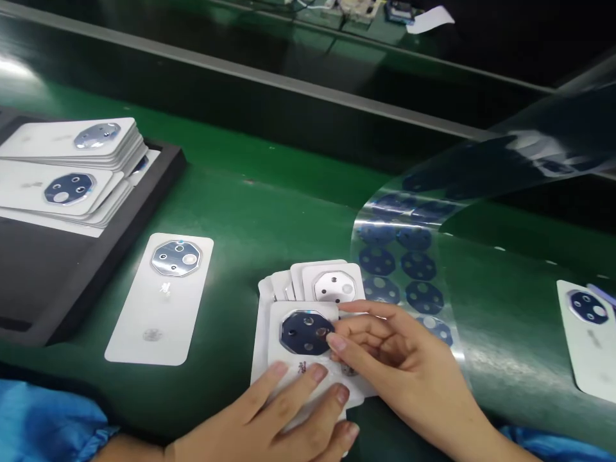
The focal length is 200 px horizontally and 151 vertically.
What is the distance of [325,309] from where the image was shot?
0.23 metres

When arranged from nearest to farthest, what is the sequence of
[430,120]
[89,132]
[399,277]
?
[89,132]
[399,277]
[430,120]

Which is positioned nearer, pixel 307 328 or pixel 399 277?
pixel 307 328

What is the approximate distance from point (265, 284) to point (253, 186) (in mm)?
171

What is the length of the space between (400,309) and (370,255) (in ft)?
0.33

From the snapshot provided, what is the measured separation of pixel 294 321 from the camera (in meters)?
0.20

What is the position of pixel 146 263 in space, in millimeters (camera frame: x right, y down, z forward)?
(-174, 47, 185)

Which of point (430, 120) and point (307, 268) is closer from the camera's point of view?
point (307, 268)

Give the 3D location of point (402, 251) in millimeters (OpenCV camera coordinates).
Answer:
(118, 36, 316)

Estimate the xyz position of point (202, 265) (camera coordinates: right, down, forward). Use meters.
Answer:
(-0.117, 0.052, 0.207)

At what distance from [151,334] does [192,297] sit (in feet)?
0.19

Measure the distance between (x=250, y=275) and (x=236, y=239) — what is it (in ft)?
0.19

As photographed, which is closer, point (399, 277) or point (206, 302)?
point (206, 302)

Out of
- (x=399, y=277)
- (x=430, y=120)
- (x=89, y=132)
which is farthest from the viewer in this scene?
(x=430, y=120)

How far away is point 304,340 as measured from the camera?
20.0 cm

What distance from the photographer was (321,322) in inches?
8.10

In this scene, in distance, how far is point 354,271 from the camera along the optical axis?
25.8cm

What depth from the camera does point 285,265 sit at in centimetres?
24.5

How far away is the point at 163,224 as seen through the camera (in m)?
0.21

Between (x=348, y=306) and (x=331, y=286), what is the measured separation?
3.3 cm

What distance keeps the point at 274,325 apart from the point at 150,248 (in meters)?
0.17

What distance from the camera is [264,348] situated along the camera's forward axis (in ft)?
0.64

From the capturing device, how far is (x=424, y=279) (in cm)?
31.0
